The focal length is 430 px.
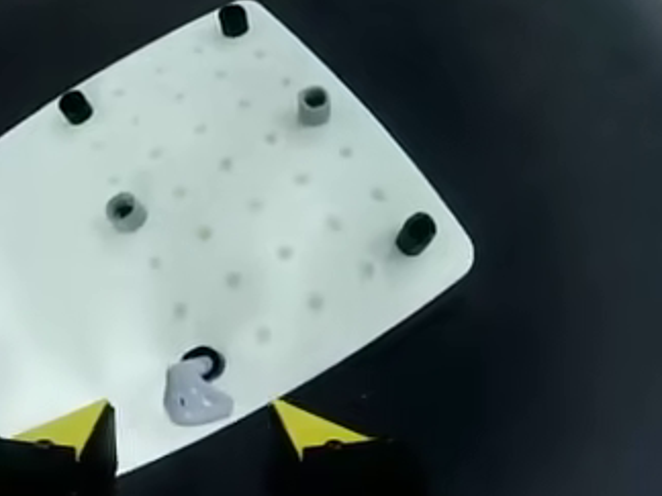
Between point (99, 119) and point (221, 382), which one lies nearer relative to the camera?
point (221, 382)

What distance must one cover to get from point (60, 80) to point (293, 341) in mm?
170

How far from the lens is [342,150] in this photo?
159mm

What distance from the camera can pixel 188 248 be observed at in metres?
0.14

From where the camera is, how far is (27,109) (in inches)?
6.57

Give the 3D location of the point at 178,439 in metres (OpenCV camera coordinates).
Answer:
(-0.045, 0.062, 0.122)

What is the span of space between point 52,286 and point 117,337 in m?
0.03

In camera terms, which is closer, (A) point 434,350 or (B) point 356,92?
(A) point 434,350

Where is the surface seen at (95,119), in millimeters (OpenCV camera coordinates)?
(-97, -56, 158)

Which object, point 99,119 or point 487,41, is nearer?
point 99,119

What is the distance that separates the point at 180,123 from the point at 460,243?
0.378 feet

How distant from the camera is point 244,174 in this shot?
0.15 metres

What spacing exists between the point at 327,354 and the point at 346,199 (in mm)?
54

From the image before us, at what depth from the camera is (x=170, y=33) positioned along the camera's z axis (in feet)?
0.58

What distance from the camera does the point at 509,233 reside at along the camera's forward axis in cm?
16.0

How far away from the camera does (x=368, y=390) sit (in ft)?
0.45

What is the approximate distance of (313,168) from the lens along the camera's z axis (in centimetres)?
15.5

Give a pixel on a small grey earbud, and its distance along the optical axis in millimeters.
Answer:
[193, 392], 98 millimeters
